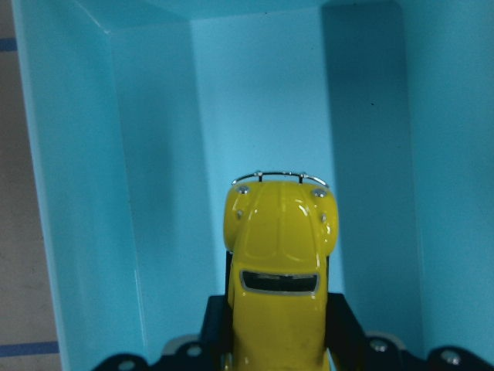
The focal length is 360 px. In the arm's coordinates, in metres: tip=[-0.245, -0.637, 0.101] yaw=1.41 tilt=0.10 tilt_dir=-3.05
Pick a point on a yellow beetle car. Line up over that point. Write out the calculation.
Yellow beetle car: pixel (280, 222)
Going straight down, the gripper lands at: (275, 317)
Error right in the image ≈ 0.002 m
Error up in the image ≈ 0.045 m
Image right, in the arm's axes = (cos(yaw), sin(yaw)) = (cos(1.41), sin(1.41)) = (0.160, 0.987)
Image up, in the arm's axes = (-sin(yaw), cos(yaw)) = (-0.987, 0.160)
Move = error right × image right + error up × image up = 0.002 × (0.160, 0.987) + 0.045 × (-0.987, 0.160) = (-0.044, 0.009) m
New position = tip + move = (-0.245, -0.637) + (-0.044, 0.009) = (-0.289, -0.628) m
Length of the move = √((-0.044)² + 0.009²) = 0.045 m
Already lined up (within 0.02 m)? 0.045 ≥ 0.02, so no
